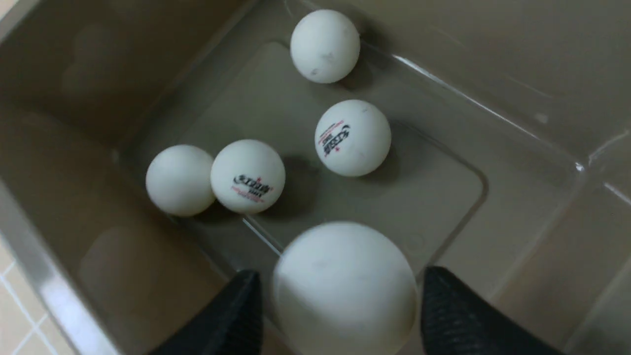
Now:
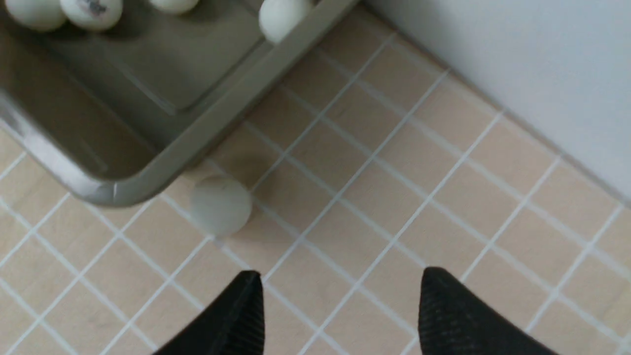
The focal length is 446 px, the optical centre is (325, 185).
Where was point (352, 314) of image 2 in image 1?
out of view
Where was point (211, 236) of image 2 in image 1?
out of view
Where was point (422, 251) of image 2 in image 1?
out of view
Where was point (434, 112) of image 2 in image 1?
out of view
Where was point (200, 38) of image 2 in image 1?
[385, 211]
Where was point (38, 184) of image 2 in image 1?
out of view
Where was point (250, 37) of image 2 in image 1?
[454, 205]
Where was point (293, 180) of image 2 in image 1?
out of view
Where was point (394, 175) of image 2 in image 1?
out of view
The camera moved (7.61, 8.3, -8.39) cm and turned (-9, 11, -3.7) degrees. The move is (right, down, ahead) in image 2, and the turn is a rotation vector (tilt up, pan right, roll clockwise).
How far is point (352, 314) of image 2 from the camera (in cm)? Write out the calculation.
In image 1: out of view, so can't triangulate
Estimated depth ≈ 28.1 cm
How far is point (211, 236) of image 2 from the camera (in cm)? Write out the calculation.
In image 1: out of view, so can't triangulate
Estimated depth ≈ 29.7 cm
